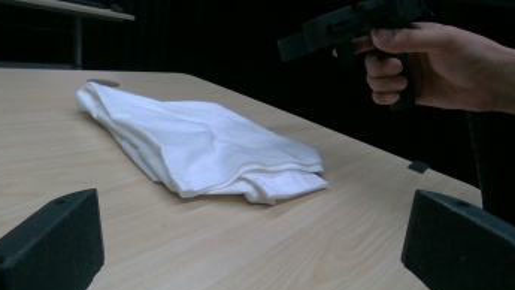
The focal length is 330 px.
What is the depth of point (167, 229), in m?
0.219
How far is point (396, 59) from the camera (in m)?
0.315
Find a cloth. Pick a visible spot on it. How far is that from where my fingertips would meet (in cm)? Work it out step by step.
Where the fingertips would meet: pixel (251, 201), depth: about 11.4 cm
Cloth: pixel (206, 147), depth: about 32.0 cm
Forward = object depth - fingertip depth = 32.0 - 11.4 = 20.6 cm
Right of the fingertips: about -2.7 cm
Down from the fingertips: about -3.9 cm
Distance = sqrt(forward^2 + right^2 + down^2) = sqrt(20.6^2 + (-2.7)^2 + (-3.9)^2) = 21.1 cm
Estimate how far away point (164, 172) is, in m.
0.259
